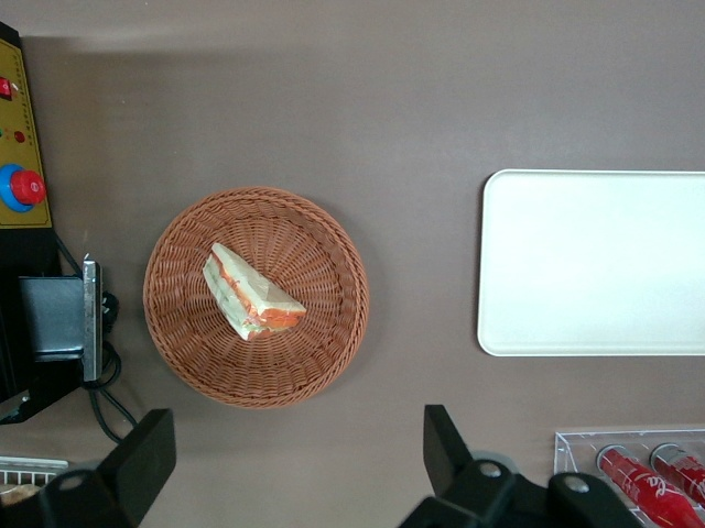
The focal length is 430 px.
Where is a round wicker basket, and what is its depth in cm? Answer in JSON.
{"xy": [187, 329], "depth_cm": 59.1}
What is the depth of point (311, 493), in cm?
64.7
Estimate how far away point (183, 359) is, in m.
0.572
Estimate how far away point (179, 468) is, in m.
0.639
